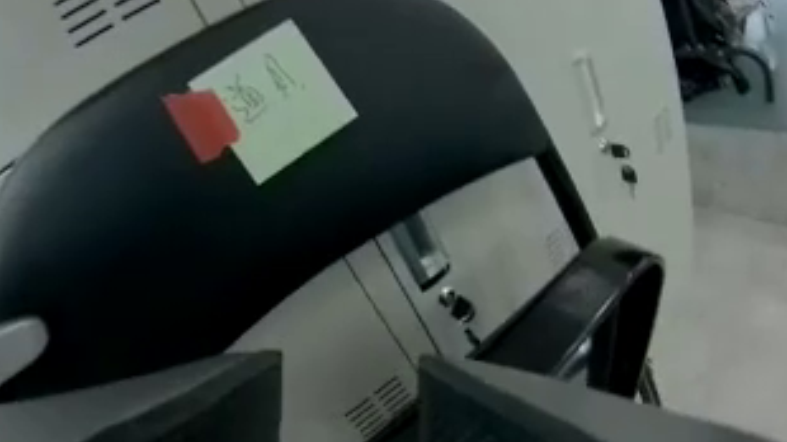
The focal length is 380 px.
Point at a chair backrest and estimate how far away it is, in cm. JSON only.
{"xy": [148, 255], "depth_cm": 21.3}
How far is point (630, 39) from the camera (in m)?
0.44
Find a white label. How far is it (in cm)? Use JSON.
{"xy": [283, 100], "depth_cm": 23.3}
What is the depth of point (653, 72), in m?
0.48
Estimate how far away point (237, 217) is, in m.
0.23
